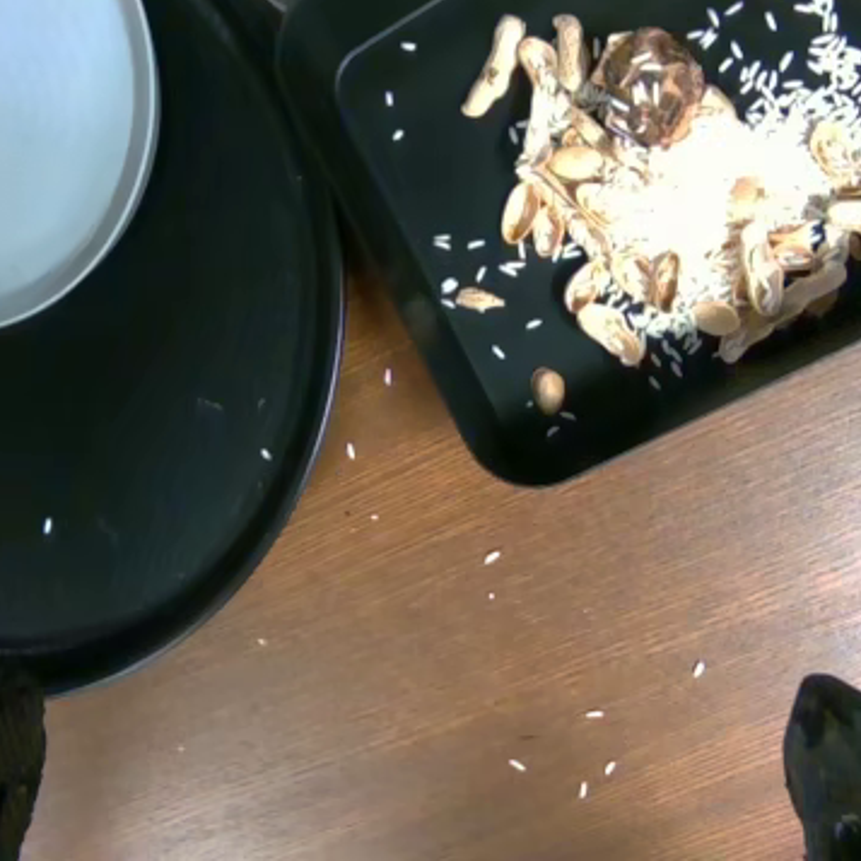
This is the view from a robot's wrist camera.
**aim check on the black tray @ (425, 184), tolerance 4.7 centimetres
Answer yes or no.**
Yes.

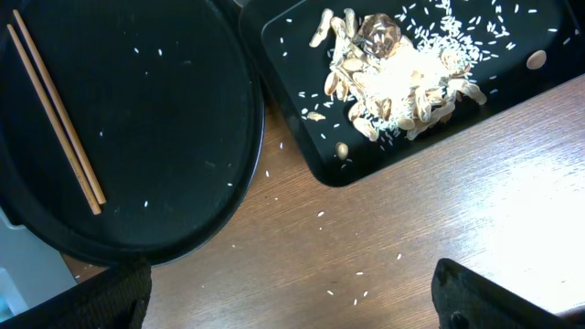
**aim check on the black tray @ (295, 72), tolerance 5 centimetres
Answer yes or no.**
Yes.

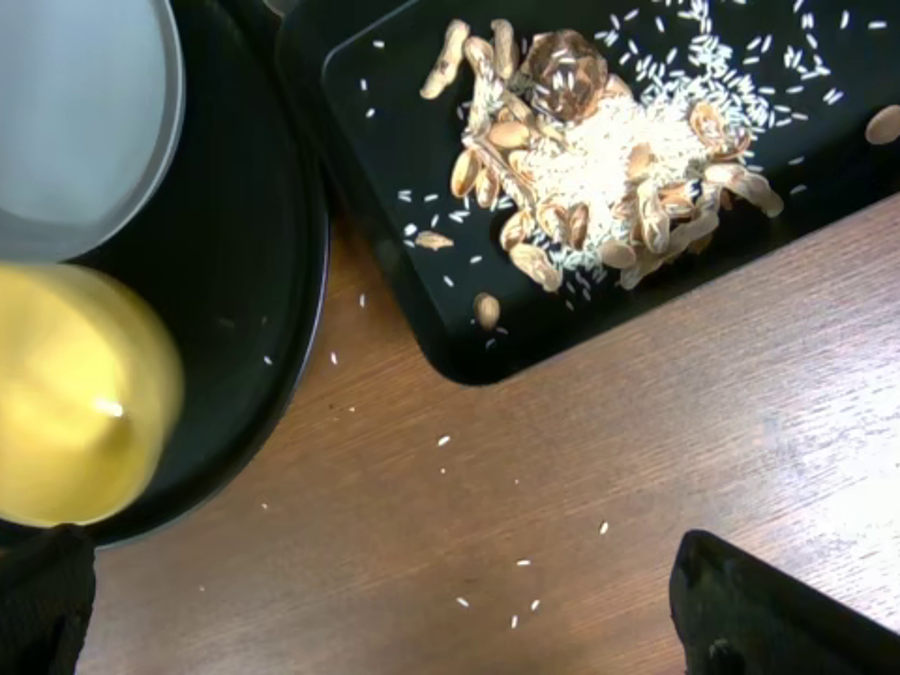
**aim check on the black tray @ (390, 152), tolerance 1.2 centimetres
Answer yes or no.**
No.

